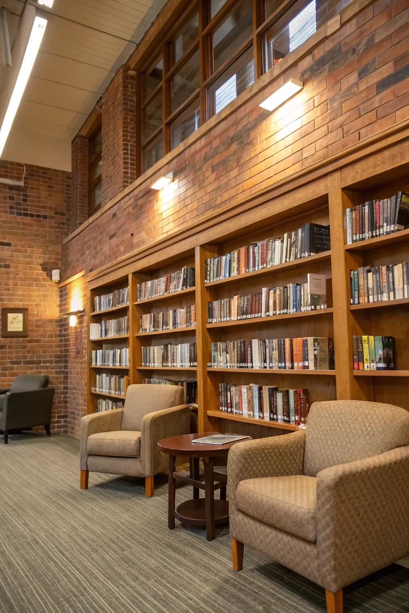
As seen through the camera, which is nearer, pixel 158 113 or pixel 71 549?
pixel 71 549

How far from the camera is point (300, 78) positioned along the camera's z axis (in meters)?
3.22

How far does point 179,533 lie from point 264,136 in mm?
2834

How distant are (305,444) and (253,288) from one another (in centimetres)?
151

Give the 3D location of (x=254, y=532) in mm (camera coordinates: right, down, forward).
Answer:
(235, 1069, 2201)

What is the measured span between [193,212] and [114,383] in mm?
2459

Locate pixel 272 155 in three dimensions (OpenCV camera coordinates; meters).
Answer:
(0.50, -1.12, 3.44)

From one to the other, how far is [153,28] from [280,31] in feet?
7.25

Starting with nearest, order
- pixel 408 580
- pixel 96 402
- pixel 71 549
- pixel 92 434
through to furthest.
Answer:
1. pixel 408 580
2. pixel 71 549
3. pixel 92 434
4. pixel 96 402

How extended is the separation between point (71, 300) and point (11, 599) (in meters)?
5.57

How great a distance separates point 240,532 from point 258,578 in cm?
23

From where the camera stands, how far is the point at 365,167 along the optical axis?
2654mm

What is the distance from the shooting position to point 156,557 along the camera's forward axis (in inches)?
101

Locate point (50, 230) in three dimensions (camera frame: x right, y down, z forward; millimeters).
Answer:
(-2632, -1297, 7945)

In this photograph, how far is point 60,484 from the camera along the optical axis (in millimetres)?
4148

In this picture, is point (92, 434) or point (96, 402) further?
point (96, 402)

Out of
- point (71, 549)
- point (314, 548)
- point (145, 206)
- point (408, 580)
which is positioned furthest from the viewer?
point (145, 206)

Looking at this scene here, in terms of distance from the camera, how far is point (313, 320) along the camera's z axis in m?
3.24

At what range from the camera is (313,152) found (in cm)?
309

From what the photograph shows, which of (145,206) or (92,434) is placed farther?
(145,206)

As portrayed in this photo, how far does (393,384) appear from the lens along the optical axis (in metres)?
2.68

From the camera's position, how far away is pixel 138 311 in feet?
17.3

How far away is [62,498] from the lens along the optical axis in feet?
12.2
